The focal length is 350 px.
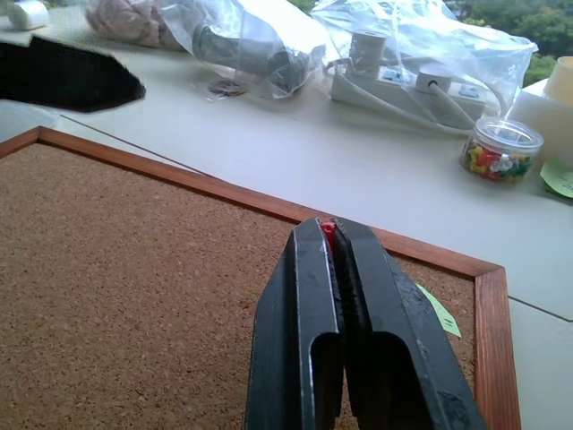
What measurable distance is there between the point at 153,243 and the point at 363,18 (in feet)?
1.132

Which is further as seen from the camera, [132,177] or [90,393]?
[132,177]

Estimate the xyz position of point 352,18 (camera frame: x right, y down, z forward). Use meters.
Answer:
(0.080, -0.227, 0.402)

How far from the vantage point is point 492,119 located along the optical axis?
333 mm

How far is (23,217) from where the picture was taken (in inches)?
9.14

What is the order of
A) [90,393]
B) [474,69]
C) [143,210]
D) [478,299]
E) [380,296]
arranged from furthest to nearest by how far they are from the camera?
[474,69], [143,210], [478,299], [90,393], [380,296]

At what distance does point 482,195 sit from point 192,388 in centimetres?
27.2

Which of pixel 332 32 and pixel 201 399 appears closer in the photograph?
pixel 201 399

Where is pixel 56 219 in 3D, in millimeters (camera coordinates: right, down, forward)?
(-152, 3, 233)

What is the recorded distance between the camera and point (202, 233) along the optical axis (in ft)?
0.767

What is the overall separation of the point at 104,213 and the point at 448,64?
0.354m

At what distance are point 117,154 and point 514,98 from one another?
378 mm

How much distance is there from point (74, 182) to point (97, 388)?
17.2cm

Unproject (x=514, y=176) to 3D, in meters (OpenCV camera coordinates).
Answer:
(0.208, -0.035, 0.312)

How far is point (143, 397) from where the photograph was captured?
15.1 cm

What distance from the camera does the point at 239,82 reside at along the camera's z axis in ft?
1.369

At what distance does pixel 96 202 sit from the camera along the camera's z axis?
250 mm

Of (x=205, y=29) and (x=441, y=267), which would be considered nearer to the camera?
(x=441, y=267)

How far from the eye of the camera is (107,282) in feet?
0.646

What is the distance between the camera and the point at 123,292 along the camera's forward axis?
192mm

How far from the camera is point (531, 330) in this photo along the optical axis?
0.659 ft

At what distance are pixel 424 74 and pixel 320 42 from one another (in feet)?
0.420

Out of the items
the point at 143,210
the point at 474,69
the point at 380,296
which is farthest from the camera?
the point at 474,69
